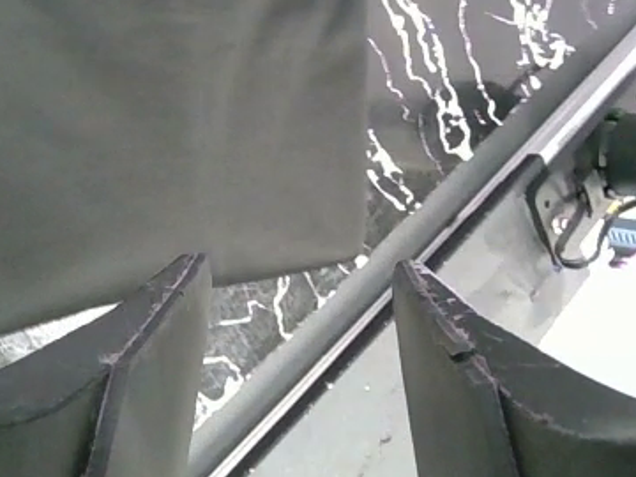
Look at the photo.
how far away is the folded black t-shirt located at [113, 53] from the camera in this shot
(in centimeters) 29 centimeters
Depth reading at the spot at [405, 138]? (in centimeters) 40 centimeters
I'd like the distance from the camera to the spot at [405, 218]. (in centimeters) 41 centimeters
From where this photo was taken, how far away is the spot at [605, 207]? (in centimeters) 52 centimeters
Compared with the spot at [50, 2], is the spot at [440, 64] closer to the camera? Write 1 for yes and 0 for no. 0
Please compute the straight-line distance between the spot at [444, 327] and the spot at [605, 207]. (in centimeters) 47 centimeters
